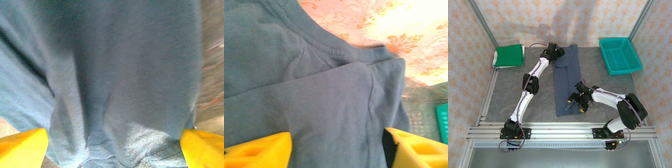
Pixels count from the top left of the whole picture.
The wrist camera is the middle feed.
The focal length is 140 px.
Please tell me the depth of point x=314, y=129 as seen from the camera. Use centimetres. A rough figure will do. Around 11 centimeters.
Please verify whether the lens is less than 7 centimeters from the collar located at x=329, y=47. No.
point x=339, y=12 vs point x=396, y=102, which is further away Point x=396, y=102.
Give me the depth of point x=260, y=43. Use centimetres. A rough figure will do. Around 10 centimeters.
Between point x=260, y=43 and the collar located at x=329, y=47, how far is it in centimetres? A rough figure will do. Around 7 centimeters.
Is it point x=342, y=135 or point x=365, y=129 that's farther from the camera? Point x=365, y=129.
